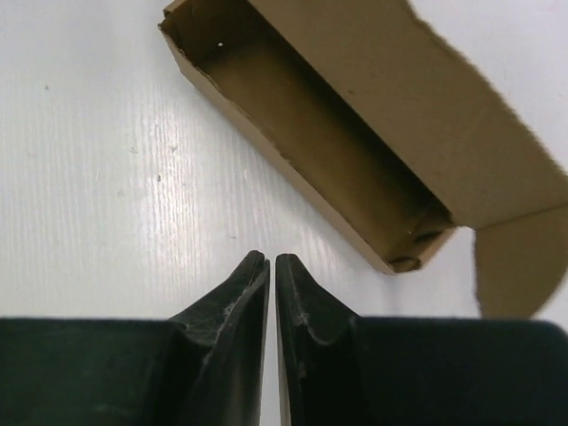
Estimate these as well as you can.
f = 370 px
How far does the spot at (101, 273) lie from the point of view of this shot?
=> Close to 241 millimetres.
How far does the spot at (185, 207) lie from the point of view of this shot?
=> Looks like 244 millimetres.
Could you estimate how far the spot at (453, 282) is from the camera?
=> Depth: 240 millimetres.
Tell me the distance from the viewpoint to the spot at (185, 252).
=> 242 millimetres, roughly.
Please report the distance between the lens and the spot at (386, 269).
=> Its depth is about 216 millimetres.
Give an estimate of the distance between the spot at (185, 252) and the spot at (386, 269).
=> Roughly 126 millimetres.
How far does the camera sit from the spot at (76, 153)?
=> Close to 247 millimetres.
